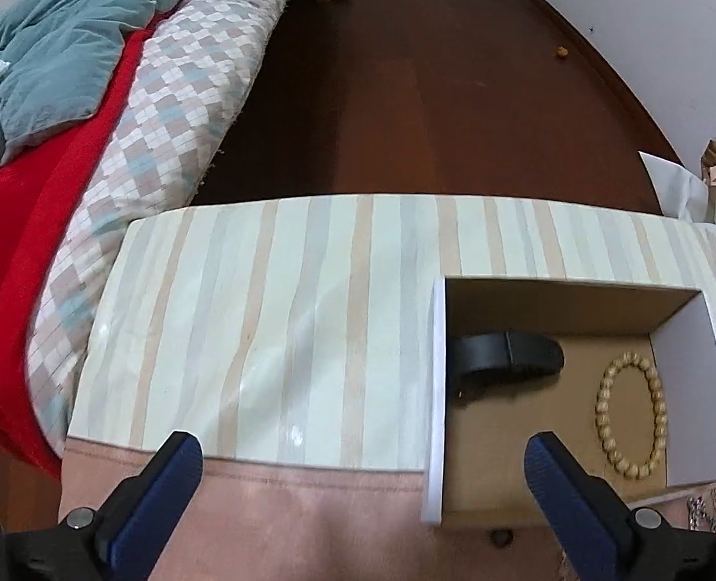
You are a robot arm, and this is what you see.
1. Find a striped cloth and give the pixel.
x=262, y=326
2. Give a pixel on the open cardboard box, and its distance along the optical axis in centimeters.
x=436, y=397, 16.3 centimetres
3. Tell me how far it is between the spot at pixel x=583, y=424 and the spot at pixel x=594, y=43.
156.4 centimetres
